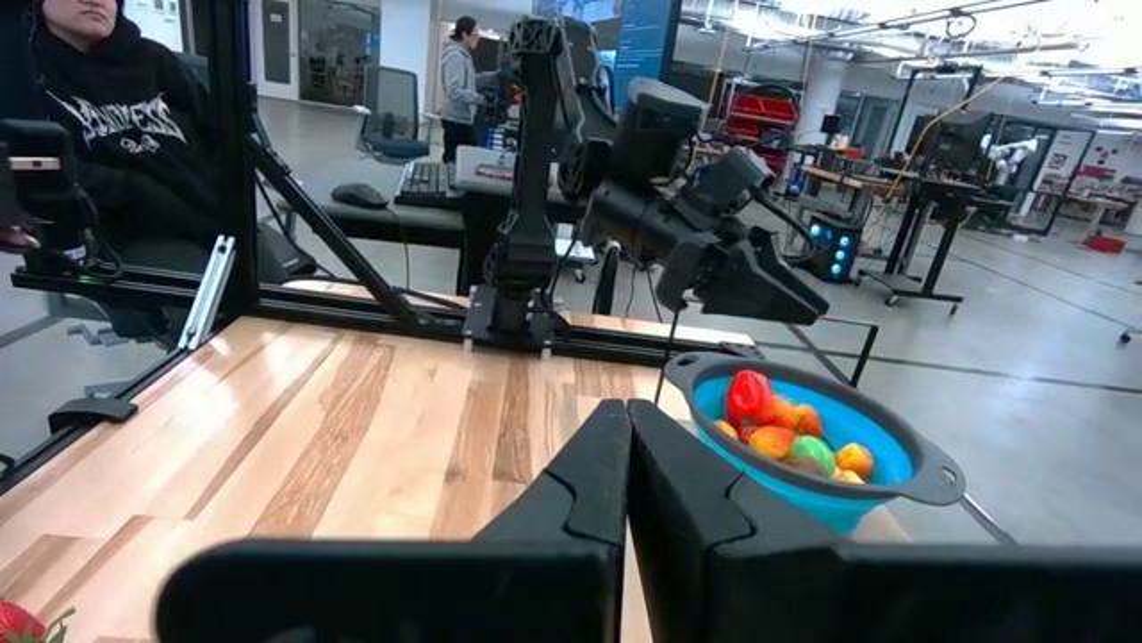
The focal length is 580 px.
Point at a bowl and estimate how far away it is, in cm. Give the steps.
Location: (918, 474)
Opposite edges: (674, 359), (921, 503)
Apparent size = sqrt((921 - 674)**2 + (503 - 359)**2) = 286 px
True size ~ 22.7 cm
Distance from the camera = focal length * true size / apparent size = 580 * 22.7 / 286 = 46.0 cm
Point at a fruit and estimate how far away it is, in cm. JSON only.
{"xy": [853, 456], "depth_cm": 48.5}
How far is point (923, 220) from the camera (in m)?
4.529
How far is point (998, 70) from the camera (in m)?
4.796
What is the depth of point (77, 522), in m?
0.425
